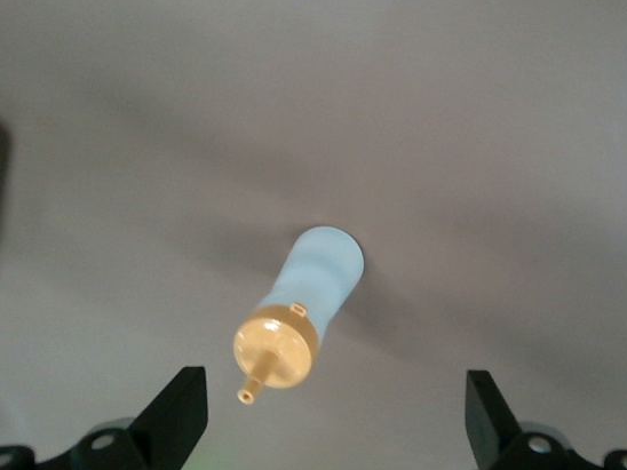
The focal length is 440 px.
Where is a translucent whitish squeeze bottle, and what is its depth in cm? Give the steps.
Pixel: (278, 342)
Edge pixels: (262, 300), (324, 334)
Size in the image = sqrt((324 - 262)^2 + (334 - 300)^2) = 71 px
Actual size: about 4.8 cm
Distance from the camera = focal length * actual size / size in the image = 440 * 4.8 / 71 = 29.7 cm
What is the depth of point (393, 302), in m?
0.432
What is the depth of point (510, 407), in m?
0.448
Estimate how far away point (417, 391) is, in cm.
46.0
